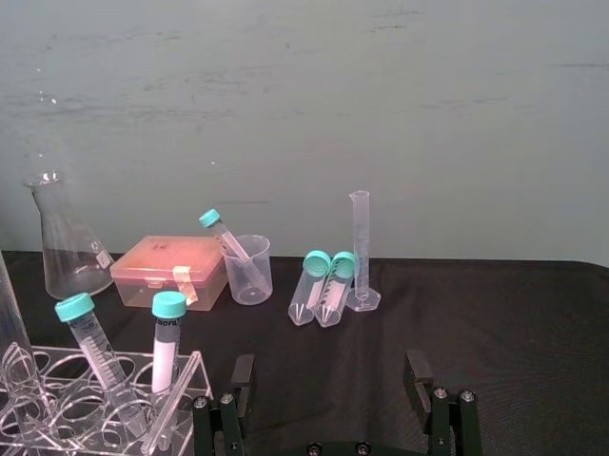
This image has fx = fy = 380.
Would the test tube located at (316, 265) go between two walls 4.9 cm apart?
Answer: yes
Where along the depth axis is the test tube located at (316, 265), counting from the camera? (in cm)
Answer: 47.0
